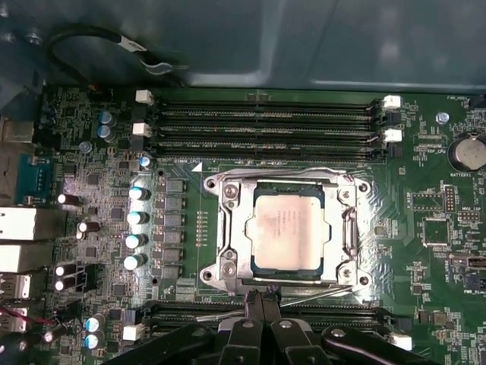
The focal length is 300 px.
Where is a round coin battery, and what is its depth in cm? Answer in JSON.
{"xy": [465, 151], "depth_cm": 18.5}
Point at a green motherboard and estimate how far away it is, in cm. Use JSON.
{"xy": [433, 250], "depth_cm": 18.4}
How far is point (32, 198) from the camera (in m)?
0.19
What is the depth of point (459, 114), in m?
0.19
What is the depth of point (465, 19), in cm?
12.9
